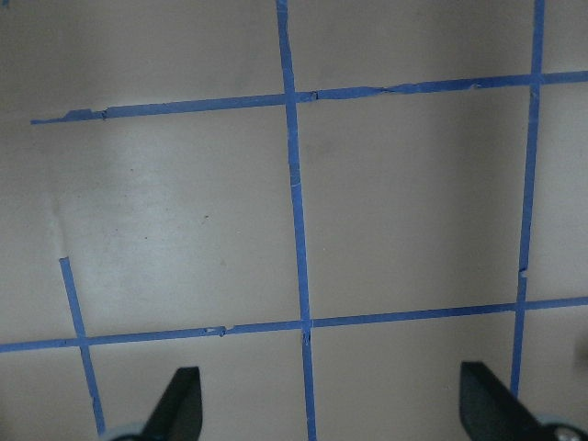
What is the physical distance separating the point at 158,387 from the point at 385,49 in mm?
433

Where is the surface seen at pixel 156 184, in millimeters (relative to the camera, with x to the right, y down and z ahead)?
(-139, -36, 427)

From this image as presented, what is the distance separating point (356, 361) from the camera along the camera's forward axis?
0.484m

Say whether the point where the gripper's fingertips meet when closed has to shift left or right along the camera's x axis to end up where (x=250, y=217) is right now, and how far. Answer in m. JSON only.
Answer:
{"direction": "left", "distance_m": 0.058}

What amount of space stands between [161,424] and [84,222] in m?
0.375

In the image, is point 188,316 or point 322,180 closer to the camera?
point 322,180

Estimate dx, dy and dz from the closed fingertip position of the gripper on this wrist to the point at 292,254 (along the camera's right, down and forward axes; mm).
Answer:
(-15, -21, 290)

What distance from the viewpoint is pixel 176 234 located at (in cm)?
44.1

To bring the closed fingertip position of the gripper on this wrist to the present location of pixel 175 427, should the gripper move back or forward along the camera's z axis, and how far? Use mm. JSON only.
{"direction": "back", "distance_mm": 45}

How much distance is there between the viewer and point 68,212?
432mm

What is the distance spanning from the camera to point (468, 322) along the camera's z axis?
475 mm

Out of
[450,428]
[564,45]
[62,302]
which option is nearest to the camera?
[564,45]

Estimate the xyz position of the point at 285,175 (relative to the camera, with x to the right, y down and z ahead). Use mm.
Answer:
(-11, -46, 428)

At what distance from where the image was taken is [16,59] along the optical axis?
0.394m

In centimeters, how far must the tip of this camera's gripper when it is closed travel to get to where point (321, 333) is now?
32.1

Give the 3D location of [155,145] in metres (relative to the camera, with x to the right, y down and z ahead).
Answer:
(-0.137, -0.073, 0.417)

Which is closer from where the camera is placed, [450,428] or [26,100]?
[26,100]

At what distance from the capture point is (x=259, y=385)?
19.24 inches

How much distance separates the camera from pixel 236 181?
42.9 centimetres

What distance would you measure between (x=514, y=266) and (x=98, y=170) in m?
0.443

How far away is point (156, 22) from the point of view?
0.389 metres

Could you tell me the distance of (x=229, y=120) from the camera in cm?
41.3

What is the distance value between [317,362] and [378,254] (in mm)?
143

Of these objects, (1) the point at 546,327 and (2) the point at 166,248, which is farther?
(1) the point at 546,327

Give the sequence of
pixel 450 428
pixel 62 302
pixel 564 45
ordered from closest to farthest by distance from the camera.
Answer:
pixel 564 45 → pixel 62 302 → pixel 450 428

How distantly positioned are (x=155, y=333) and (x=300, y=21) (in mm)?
353

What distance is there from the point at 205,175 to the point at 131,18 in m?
0.156
